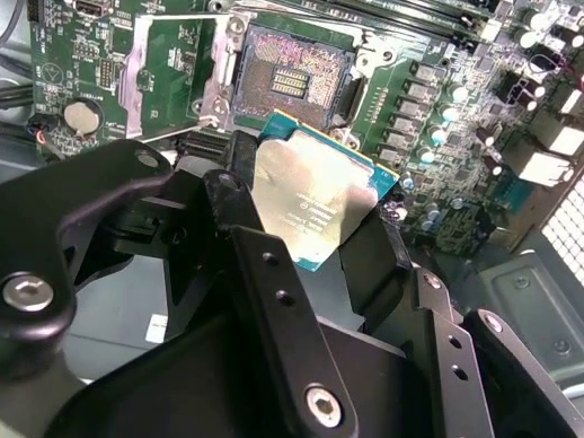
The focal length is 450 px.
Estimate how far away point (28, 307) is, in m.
0.06
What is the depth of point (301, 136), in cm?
13.6
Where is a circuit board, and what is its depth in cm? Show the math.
Location: (419, 53)
Opposite edges: (35, 101), (555, 101)
Span in pixels = 555 − 35 = 520 px
True span ≈ 30.1 cm
Depth = focal length × true span / span in pixels = 450 × 30.1 / 520 = 26.0 cm
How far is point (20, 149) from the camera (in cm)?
28.9
